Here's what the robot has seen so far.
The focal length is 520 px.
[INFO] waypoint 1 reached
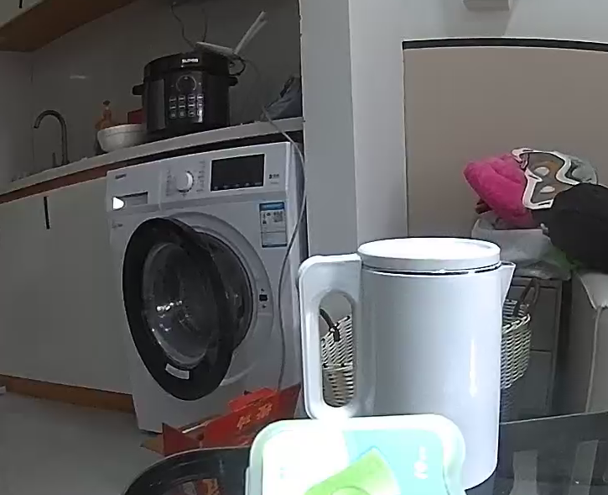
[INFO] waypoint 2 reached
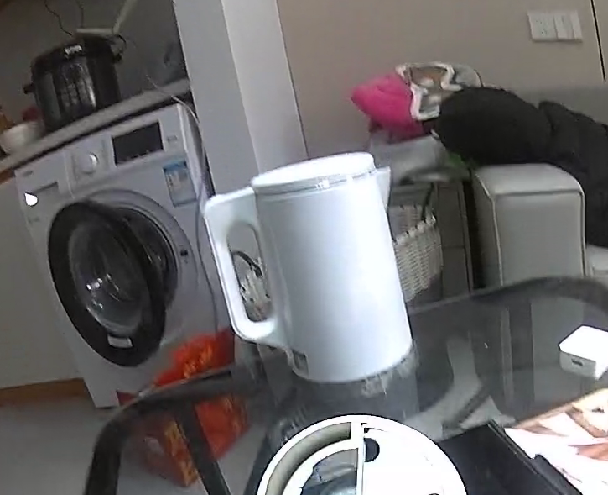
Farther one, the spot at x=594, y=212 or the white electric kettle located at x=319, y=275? the spot at x=594, y=212
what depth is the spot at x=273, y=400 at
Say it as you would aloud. fifty-three centimetres
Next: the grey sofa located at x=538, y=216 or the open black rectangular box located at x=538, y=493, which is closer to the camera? the open black rectangular box
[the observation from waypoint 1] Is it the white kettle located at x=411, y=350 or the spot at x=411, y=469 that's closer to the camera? the spot at x=411, y=469
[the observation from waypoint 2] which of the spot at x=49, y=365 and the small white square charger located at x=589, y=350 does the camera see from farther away the spot at x=49, y=365
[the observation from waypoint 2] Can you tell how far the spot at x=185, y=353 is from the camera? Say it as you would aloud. one hundred six centimetres
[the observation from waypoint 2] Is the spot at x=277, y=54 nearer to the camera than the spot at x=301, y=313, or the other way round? the spot at x=301, y=313
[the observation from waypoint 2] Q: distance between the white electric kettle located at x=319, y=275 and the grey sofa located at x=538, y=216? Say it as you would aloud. fifty-seven centimetres
